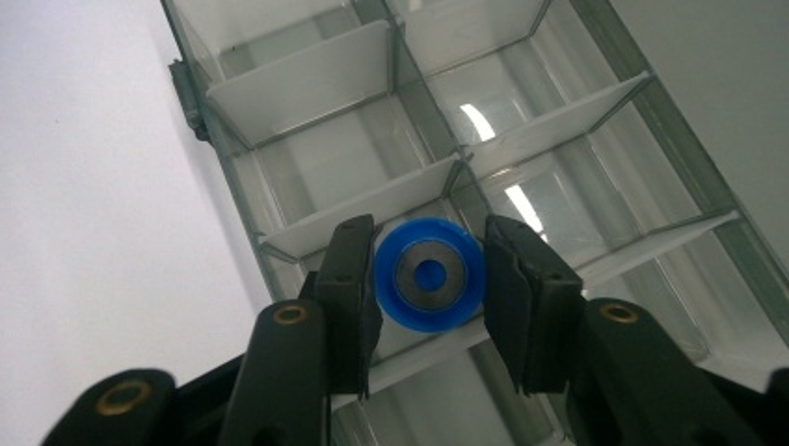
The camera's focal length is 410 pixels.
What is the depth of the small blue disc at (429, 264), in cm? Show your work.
True size ≈ 2.5 cm
Opposite edges: (429, 218), (429, 331)
Apparent size = 331 - 218 = 113 px
Depth = focal length · true size / apparent size = 410 · 2.5 / 113 = 9.1 cm
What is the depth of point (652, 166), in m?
0.158
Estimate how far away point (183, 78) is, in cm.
13.0
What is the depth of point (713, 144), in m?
0.158
